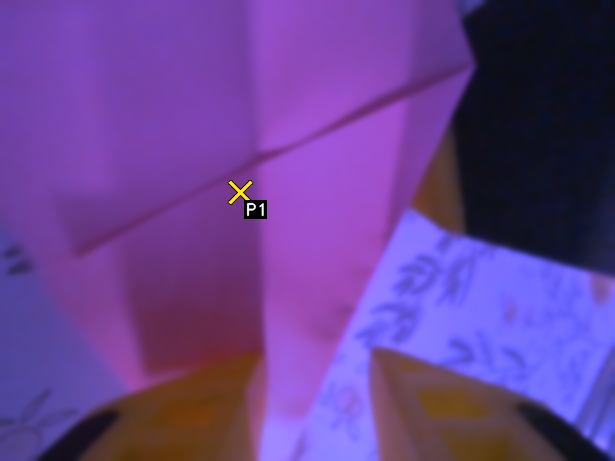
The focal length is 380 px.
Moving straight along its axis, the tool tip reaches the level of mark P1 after 1.5 cm.
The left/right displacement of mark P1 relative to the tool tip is 1.9 cm to the left.
